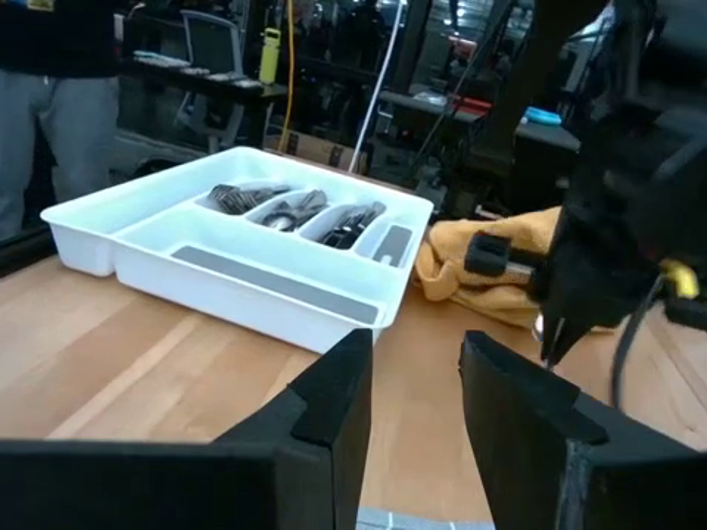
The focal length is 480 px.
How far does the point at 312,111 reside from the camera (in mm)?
3510

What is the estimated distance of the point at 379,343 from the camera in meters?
0.420

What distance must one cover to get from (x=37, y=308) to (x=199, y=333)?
4.72 inches

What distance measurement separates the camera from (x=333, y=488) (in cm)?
6.0

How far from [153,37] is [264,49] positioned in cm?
68.8

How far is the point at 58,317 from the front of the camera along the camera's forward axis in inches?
13.97

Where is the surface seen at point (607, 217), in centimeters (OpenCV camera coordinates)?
(16.6, -3.1, 30.9)

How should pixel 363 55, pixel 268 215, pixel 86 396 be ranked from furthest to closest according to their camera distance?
pixel 363 55
pixel 268 215
pixel 86 396

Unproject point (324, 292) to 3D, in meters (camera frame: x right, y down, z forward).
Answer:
(-0.028, 0.027, 0.471)

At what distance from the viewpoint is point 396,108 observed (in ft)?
3.606

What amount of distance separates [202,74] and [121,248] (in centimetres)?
196.5

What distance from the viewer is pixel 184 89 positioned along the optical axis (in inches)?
81.43

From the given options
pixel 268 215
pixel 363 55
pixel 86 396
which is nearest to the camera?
pixel 86 396

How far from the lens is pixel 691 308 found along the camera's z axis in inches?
12.71

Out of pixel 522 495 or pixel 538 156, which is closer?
pixel 522 495

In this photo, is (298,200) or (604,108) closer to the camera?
(604,108)

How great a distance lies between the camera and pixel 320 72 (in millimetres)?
3395

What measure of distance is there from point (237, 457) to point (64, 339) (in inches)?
14.16

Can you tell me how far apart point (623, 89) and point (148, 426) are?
355 mm

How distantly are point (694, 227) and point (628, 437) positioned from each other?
26.0 cm

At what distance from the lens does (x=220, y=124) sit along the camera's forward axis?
3.156 metres

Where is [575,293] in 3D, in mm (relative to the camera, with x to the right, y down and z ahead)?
(149, 19, 318)
